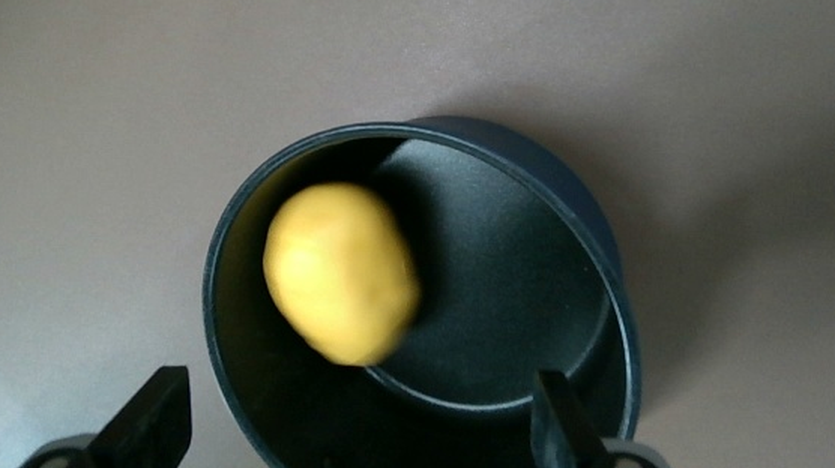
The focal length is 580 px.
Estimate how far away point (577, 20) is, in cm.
25.1
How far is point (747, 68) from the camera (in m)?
0.231
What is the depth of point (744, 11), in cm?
22.8
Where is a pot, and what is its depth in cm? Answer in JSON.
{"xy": [521, 258], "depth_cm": 26.7}
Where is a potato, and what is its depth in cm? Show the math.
Location: (341, 270)
Opposite edges: (302, 191), (381, 361)
Size in pixels = √((381 − 302)² + (361 − 191)²) = 187 px
True size ≈ 8.4 cm
Depth = focal length × true size ÷ size in pixels = 580 × 8.4 ÷ 187 = 26.1 cm
